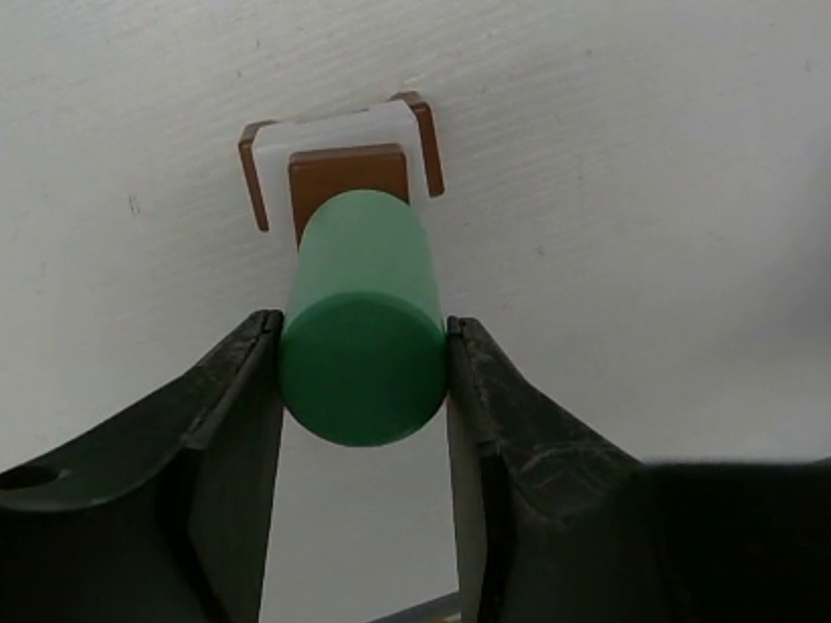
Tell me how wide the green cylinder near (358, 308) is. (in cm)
2.6 centimetres
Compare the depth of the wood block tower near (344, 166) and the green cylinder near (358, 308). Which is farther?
the wood block tower
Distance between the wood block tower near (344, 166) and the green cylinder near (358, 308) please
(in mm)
75 millimetres
